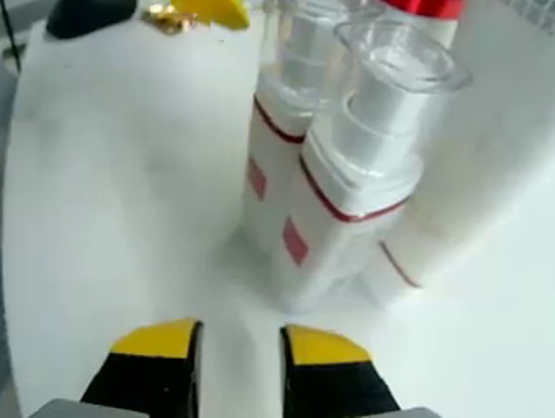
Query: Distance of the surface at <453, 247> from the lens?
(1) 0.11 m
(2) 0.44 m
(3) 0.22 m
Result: 1
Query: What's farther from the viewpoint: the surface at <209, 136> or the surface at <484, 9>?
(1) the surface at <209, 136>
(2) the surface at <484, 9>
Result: 1
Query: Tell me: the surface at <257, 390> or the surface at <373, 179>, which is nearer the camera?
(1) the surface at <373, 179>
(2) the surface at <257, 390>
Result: 1
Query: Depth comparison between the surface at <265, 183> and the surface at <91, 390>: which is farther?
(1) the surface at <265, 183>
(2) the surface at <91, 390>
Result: 1
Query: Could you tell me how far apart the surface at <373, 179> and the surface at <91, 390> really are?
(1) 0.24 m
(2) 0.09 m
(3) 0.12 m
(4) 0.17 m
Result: 2
